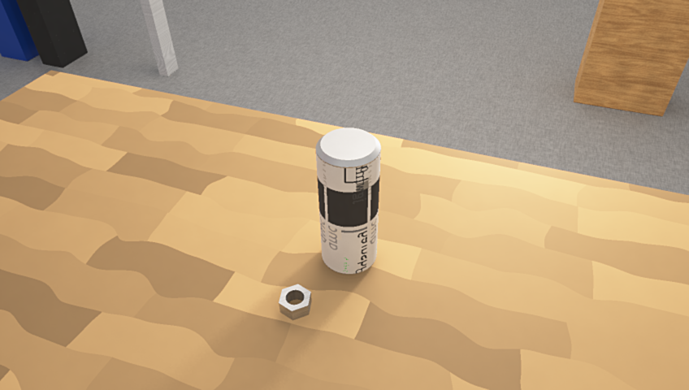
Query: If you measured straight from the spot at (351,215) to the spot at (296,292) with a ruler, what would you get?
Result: 88 mm
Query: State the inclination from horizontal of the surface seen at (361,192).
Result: 90 deg
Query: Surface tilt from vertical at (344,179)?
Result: 0 deg
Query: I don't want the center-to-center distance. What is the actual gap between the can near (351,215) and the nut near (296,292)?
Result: 37 mm
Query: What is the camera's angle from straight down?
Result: 49 deg
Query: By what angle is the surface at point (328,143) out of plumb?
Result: 90 deg
